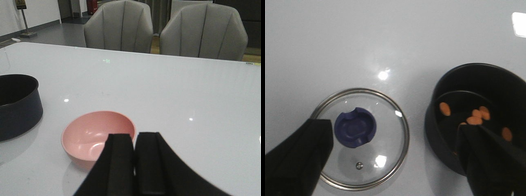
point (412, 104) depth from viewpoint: 37.8 centimetres.
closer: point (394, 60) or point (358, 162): Point (358, 162).
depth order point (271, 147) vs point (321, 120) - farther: Point (271, 147).
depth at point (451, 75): 32.1 centimetres.
